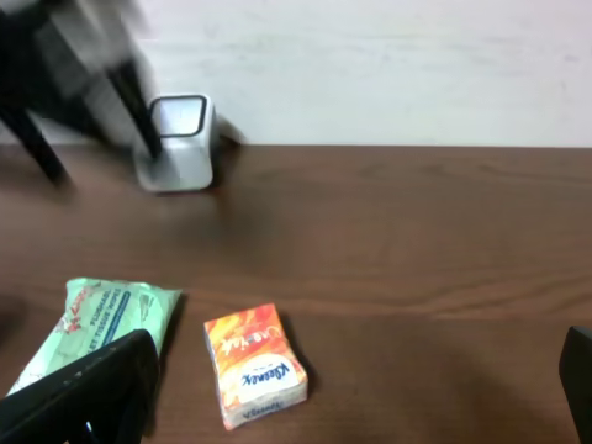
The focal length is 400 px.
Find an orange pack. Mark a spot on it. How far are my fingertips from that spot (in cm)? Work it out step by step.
Where the fingertips would meet: at (353, 367), depth: about 9.5 cm
Orange pack: at (255, 363), depth: about 24.6 cm
Forward = object depth - fingertip depth = 24.6 - 9.5 = 15.1 cm
Right of the fingertips: about -6.0 cm
Down from the fingertips: about 5.3 cm
Total distance = sqrt(forward^2 + right^2 + down^2) = sqrt(15.1^2 + (-6.0)^2 + 5.3^2) = 17.1 cm
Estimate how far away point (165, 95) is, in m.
0.511
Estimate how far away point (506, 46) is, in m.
0.517
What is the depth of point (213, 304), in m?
0.333
